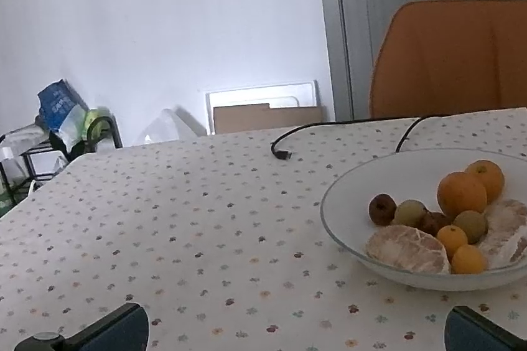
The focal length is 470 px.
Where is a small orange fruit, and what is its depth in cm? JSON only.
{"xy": [461, 191], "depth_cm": 35.2}
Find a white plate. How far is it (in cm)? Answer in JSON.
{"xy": [410, 175], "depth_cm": 41.8}
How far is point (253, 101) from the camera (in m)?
1.842
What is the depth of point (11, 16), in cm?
180.8
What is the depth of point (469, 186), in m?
0.352
